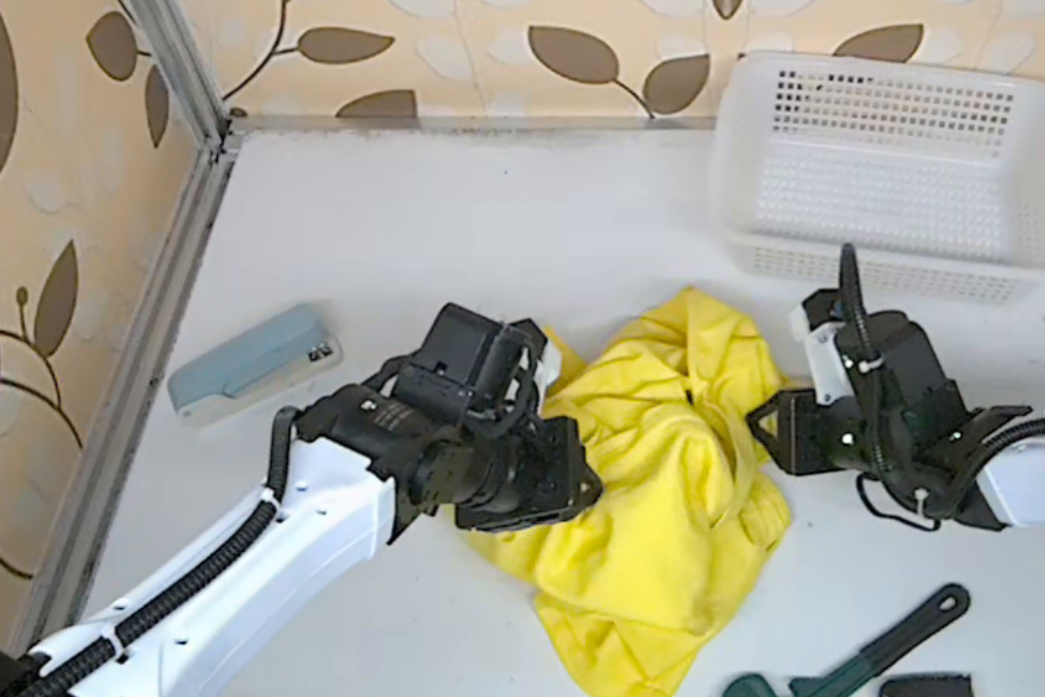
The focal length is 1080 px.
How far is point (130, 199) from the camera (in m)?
1.072
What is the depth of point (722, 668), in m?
0.855
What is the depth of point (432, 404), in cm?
65.2
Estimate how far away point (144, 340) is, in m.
1.103
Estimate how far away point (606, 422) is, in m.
0.856
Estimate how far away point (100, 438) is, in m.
1.037
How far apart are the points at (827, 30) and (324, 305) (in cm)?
60.5
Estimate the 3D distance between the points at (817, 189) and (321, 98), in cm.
57.7
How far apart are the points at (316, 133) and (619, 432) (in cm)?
58.8
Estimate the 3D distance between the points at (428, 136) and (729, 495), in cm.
59.8
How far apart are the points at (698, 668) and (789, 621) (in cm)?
8.3
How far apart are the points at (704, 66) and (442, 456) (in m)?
0.693
